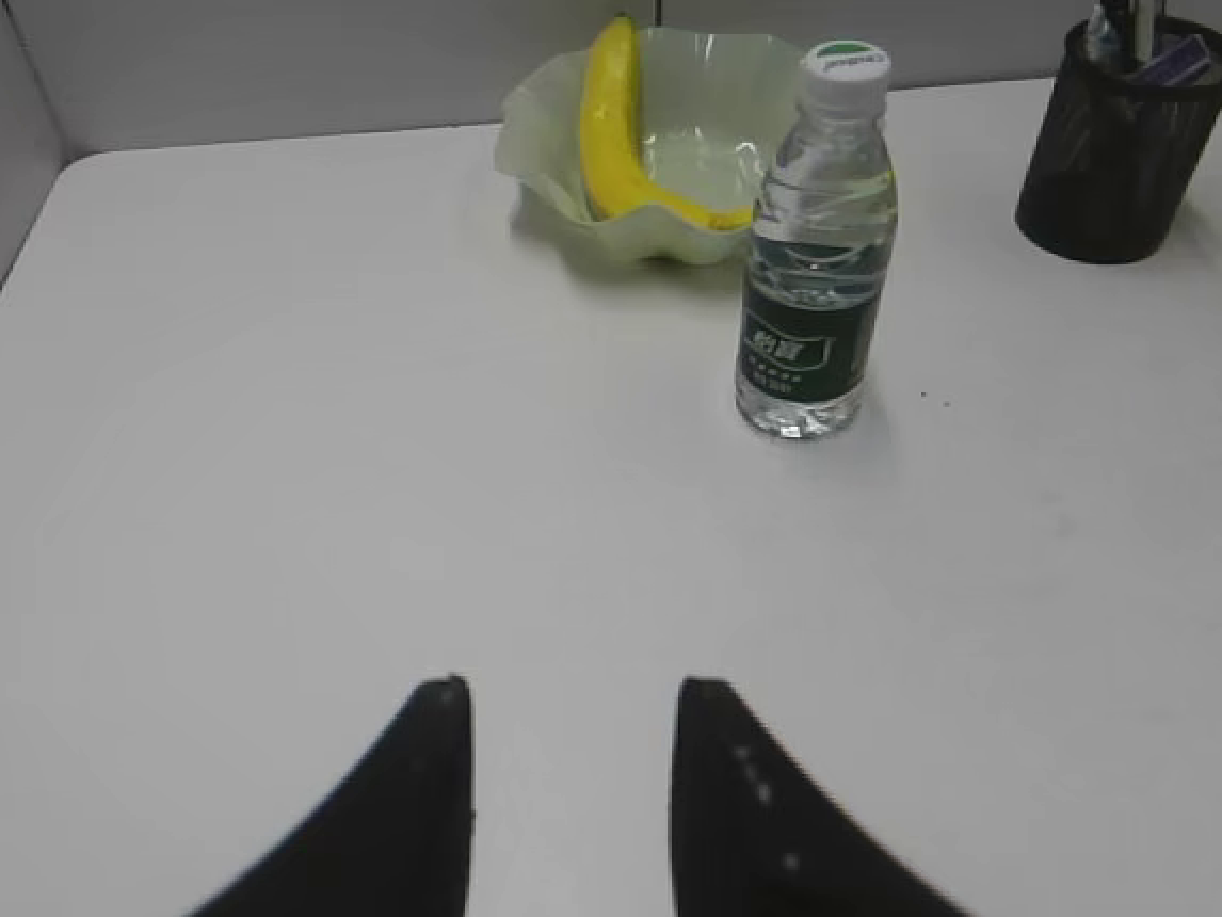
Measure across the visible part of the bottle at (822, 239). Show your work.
Real span ~ 5.3 cm
Edge pixels: (754, 230), (889, 249)
Span in the image = sqrt((889 - 754)**2 + (249 - 230)**2) = 136 px
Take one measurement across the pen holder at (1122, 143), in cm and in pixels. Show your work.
Real span ~ 9.6 cm
Edge pixels: (1082, 260), (1140, 84)
Span in the image = sqrt((1140 - 1082)**2 + (260 - 84)**2) = 185 px
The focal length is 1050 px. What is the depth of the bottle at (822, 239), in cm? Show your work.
Distance = focal length * real span / span in the image = 1050 * 5.3 / 136 = 40.9 cm
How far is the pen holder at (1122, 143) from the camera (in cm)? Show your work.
Distance = focal length * real span / span in the image = 1050 * 9.6 / 185 = 54.5 cm
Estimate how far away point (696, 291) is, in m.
0.569
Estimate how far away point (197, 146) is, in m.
0.706
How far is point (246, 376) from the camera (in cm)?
54.1
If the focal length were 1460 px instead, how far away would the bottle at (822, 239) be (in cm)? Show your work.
Distance = focal length * real span / span in the image = 1460 * 5.3 / 136 = 56.9 cm
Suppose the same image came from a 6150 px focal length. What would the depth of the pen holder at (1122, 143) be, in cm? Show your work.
Distance = focal length * real span / span in the image = 6150 * 9.6 / 185 = 319.1 cm
